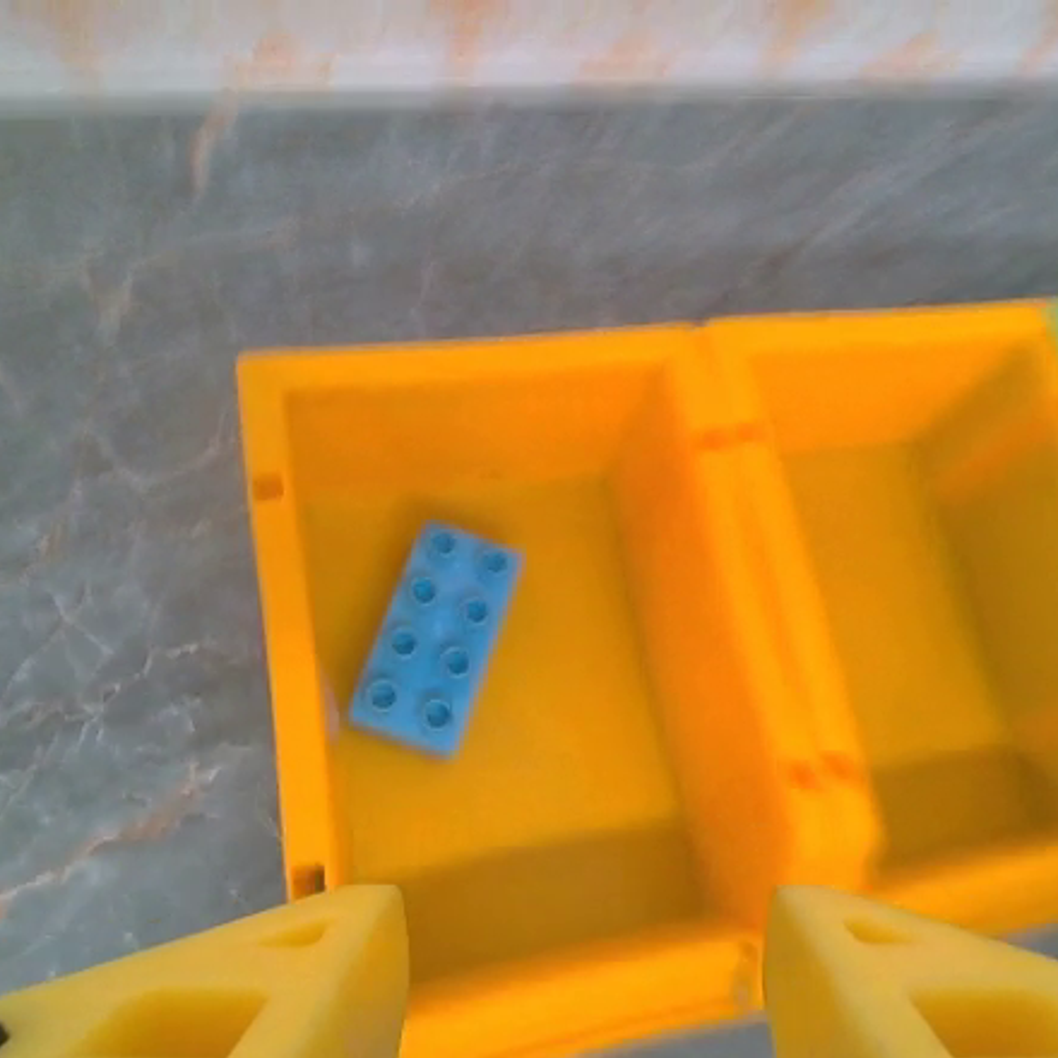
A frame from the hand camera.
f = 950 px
### Would the gripper need to open less wide for the blue brick at x=421, y=679 than for the orange bin at x=587, y=864?
yes

### If an opening were sized for the blue brick at x=421, y=679 but the orange bin at x=587, y=864 needed to pass through, would it be too narrow or too wide?
too narrow

